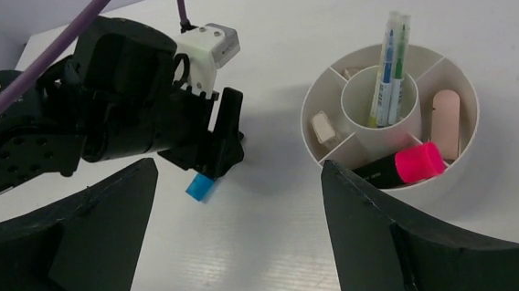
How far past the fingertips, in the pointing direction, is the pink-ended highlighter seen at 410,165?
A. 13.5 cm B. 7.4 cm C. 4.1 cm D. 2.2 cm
B
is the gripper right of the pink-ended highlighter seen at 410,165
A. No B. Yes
A
